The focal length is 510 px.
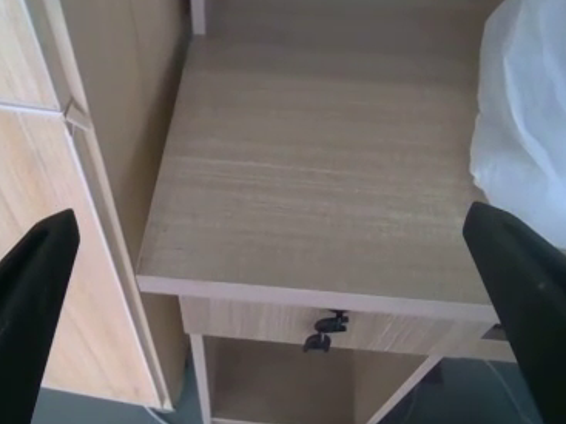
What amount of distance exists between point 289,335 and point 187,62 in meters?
0.315

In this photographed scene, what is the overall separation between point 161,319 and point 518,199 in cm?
49.2

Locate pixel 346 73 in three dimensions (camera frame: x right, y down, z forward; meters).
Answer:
(0.068, -0.151, 0.580)

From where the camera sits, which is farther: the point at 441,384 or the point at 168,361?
the point at 441,384

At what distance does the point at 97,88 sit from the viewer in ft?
1.243

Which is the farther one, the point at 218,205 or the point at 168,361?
the point at 168,361

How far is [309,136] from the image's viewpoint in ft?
1.686

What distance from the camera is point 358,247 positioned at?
439mm

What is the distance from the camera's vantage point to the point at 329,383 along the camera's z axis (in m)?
0.963

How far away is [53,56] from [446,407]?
104.6 cm

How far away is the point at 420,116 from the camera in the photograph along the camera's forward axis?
0.549 metres

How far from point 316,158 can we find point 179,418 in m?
0.735

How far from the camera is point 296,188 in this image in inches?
18.54

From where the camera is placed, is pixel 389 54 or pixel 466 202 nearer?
pixel 466 202

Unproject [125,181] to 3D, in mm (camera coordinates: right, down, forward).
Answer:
(-150, -29, 474)

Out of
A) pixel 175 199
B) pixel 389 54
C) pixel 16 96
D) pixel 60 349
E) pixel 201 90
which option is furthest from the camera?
pixel 60 349

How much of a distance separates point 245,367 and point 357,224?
0.597 meters

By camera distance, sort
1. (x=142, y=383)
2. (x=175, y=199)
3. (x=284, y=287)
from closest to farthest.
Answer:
1. (x=284, y=287)
2. (x=175, y=199)
3. (x=142, y=383)

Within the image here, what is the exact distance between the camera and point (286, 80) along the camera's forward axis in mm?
562

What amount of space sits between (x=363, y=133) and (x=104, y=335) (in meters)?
0.429

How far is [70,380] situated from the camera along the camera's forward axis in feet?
2.819

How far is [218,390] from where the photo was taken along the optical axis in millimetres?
922

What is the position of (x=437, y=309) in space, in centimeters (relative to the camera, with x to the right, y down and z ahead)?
(12.4, 7.9, 42.2)
